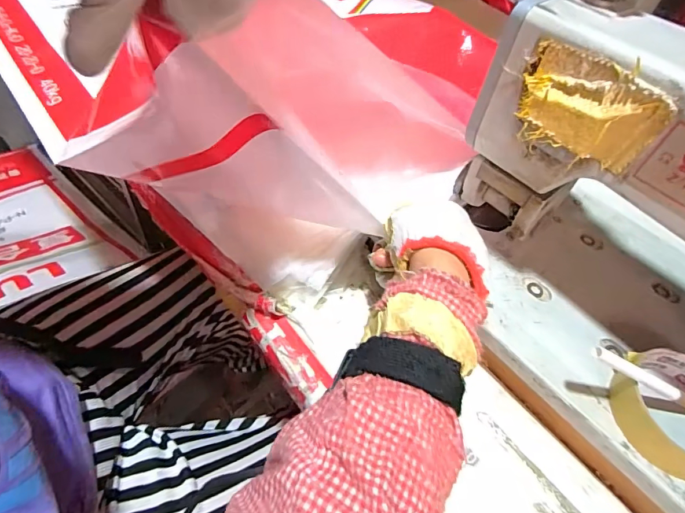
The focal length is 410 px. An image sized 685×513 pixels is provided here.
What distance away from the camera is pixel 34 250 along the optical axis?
0.958 m

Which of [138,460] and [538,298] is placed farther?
[138,460]

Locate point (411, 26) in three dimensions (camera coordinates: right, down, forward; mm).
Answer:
(80, -265, 456)

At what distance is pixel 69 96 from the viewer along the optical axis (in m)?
0.468

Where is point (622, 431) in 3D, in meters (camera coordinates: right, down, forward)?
(0.195, 0.121, 0.294)

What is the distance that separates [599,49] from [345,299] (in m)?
0.276

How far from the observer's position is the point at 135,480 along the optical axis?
0.387 meters

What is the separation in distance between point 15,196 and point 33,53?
32.12 inches

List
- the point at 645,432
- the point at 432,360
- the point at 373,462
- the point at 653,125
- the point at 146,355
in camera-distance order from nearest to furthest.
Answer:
1. the point at 373,462
2. the point at 432,360
3. the point at 653,125
4. the point at 645,432
5. the point at 146,355

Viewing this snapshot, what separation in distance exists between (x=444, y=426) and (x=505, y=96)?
23.0 cm

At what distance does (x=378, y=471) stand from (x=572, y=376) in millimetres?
214

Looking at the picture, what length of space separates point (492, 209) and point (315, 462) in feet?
1.006

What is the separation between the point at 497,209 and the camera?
0.405 m

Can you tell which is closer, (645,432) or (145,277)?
(645,432)

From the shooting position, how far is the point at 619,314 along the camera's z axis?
0.363 meters

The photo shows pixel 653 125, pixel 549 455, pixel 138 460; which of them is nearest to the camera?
pixel 653 125

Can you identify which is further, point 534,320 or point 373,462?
point 534,320

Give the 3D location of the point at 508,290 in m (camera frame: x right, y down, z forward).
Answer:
(0.146, 0.029, 0.363)

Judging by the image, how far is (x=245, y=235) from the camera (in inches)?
15.10

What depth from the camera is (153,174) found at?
1.181 feet

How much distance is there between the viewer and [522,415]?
352 mm

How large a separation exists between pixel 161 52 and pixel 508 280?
322 mm

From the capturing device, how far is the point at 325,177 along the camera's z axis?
1.002 ft
